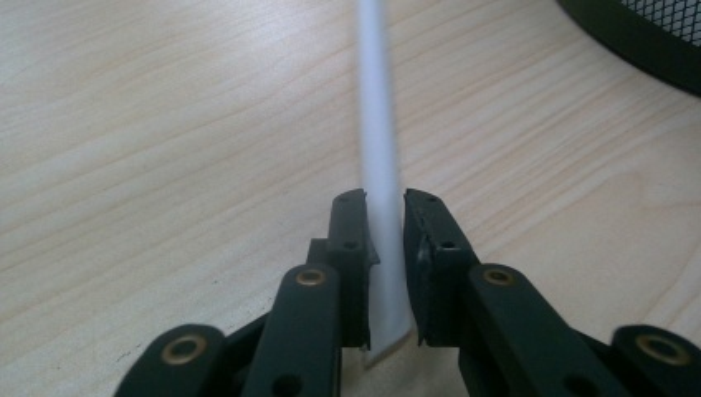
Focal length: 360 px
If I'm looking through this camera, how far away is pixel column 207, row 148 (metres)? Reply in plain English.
The estimated depth of pixel column 207, row 148 from the camera is 0.131 m.
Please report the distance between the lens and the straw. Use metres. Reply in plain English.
In camera coordinates, the straw has a depth of 0.135 m.
